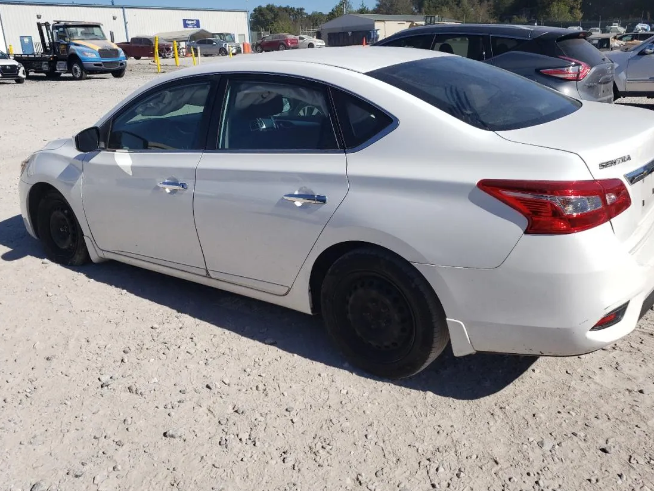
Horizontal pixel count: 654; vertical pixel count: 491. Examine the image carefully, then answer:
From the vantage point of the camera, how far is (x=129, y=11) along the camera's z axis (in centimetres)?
6781

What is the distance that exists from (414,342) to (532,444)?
0.69 meters

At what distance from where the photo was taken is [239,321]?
13.1ft

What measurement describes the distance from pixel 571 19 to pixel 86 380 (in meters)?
78.1

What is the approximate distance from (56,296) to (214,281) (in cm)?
140

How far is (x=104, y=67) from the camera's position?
87.9 feet

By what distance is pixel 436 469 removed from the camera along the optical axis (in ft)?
8.47

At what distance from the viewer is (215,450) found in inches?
110

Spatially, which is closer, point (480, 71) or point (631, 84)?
point (480, 71)

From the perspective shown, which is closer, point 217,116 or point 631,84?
point 217,116

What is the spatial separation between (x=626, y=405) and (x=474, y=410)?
698mm

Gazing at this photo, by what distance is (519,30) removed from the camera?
8.51 m

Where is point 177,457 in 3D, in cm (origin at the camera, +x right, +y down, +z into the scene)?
(-66, 93, 275)

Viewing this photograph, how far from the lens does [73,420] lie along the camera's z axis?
3059 mm

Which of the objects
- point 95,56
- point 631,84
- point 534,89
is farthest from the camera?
point 95,56

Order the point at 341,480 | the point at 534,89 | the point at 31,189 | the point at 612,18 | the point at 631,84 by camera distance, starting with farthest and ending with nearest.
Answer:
the point at 612,18 > the point at 631,84 > the point at 31,189 > the point at 534,89 > the point at 341,480

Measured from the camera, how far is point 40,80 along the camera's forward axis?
2881 centimetres

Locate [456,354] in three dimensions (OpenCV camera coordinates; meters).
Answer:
(0.61, 0.51, 2.90)

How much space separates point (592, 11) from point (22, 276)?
87308 mm

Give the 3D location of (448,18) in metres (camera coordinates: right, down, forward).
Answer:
(12.44, -23.35, 62.59)

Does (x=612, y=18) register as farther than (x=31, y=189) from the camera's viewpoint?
Yes

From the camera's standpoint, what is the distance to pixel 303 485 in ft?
8.36

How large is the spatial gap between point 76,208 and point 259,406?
7.86 ft
